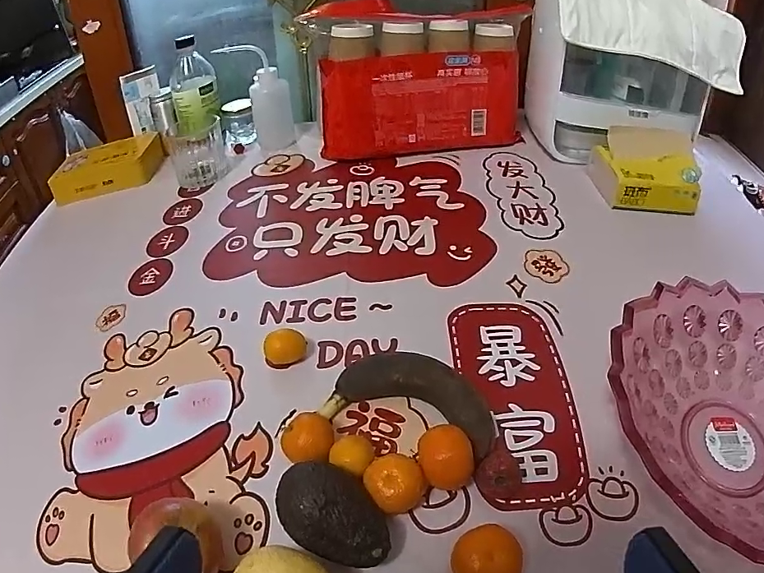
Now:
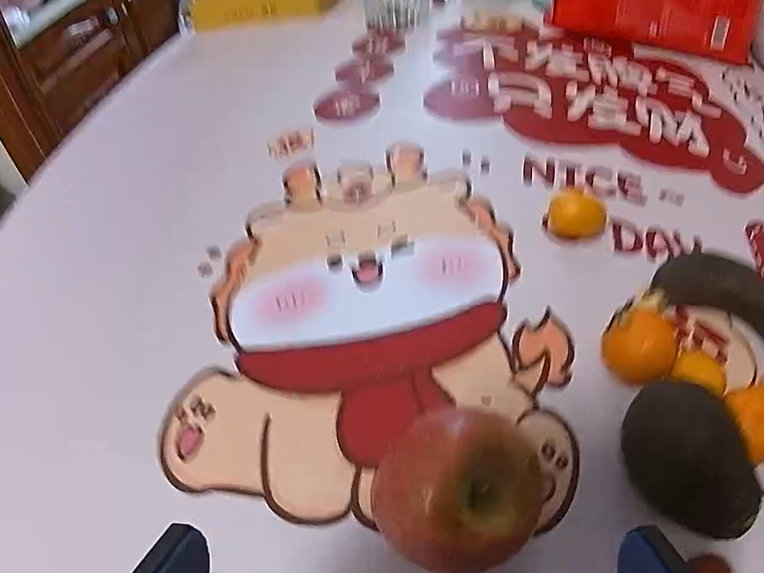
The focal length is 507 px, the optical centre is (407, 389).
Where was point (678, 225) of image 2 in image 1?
[379, 331]
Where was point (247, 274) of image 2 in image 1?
[81, 422]
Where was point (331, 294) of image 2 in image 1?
[126, 432]
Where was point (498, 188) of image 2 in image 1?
[240, 334]
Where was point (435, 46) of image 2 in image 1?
[224, 203]
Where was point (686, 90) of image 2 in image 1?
[434, 192]
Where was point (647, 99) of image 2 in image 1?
[390, 213]
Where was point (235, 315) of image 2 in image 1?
[74, 452]
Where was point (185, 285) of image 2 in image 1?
[42, 435]
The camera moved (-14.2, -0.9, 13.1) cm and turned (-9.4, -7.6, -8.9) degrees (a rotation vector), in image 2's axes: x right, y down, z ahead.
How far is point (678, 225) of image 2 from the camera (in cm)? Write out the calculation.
Same point in image 1: (379, 331)
Lens distortion: too large to triangulate
Estimated depth: about 30.4 cm
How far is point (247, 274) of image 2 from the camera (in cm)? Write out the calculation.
Same point in image 1: (81, 422)
Lens distortion: too large to triangulate
Estimated depth: about 28.8 cm
